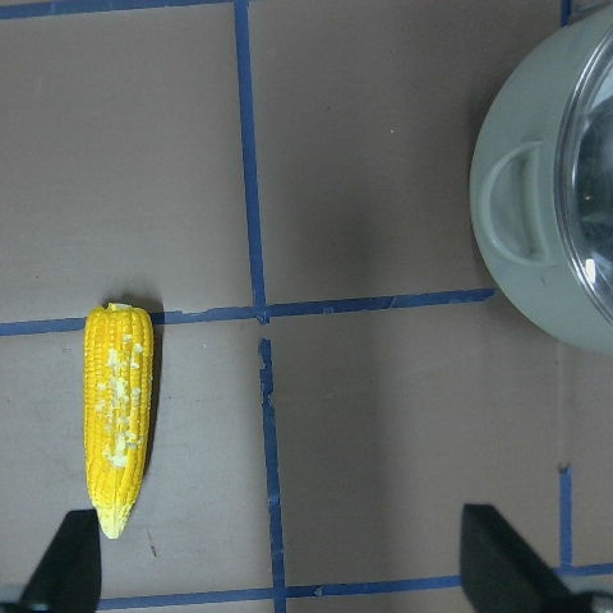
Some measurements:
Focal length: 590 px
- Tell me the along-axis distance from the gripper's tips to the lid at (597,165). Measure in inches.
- Approx. 10.6 inches
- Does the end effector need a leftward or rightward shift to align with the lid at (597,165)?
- Right
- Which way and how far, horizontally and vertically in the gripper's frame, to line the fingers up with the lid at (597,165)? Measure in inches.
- Right: 9.5 inches; up: 5.0 inches
